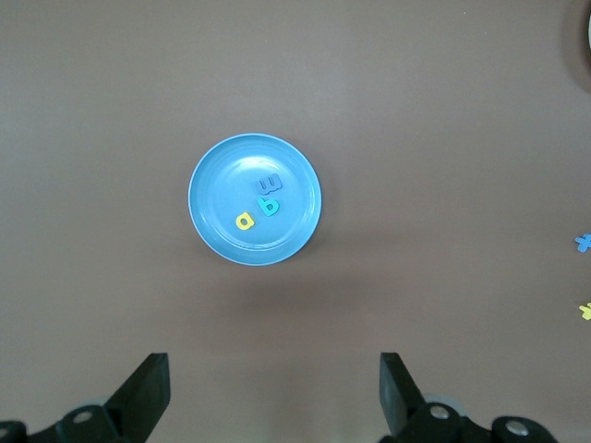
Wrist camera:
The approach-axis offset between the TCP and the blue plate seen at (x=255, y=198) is 15 inches.
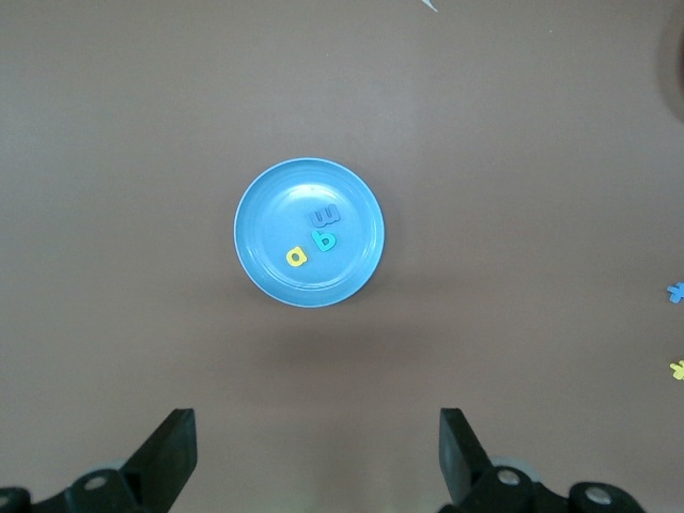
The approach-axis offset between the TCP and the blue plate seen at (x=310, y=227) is 16 inches.
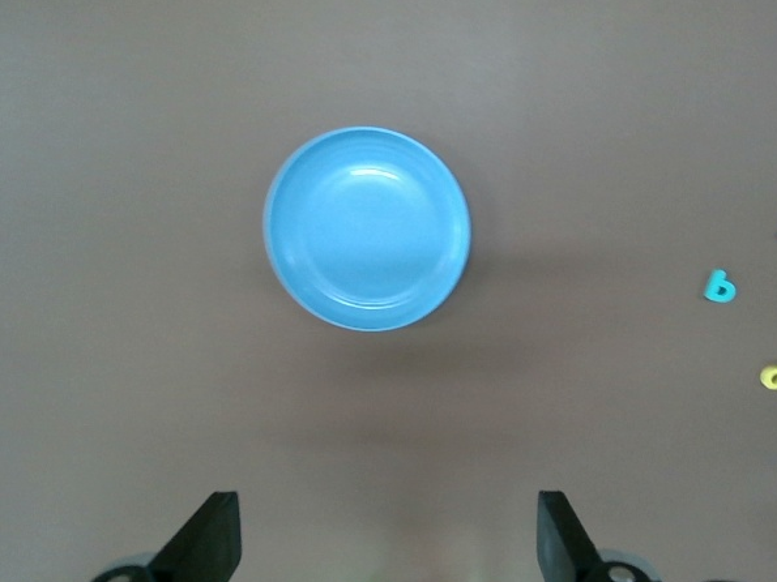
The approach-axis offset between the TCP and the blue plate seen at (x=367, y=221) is 14 inches.
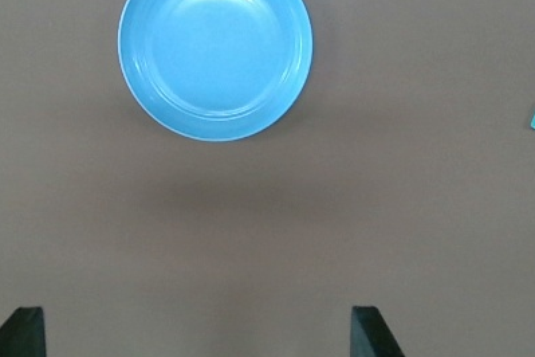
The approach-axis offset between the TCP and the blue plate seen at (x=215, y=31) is 15 inches.
